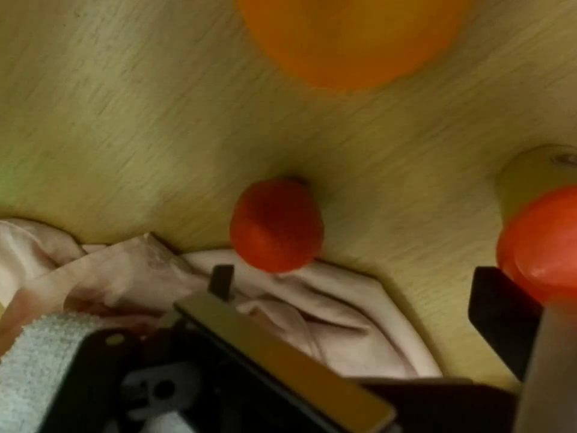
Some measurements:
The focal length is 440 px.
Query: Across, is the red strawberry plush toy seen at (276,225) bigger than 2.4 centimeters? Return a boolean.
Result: True
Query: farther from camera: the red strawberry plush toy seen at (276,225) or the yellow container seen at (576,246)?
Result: The red strawberry plush toy.
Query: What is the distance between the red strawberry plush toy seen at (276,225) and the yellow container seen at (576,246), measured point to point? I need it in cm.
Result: About 10.7 centimeters.
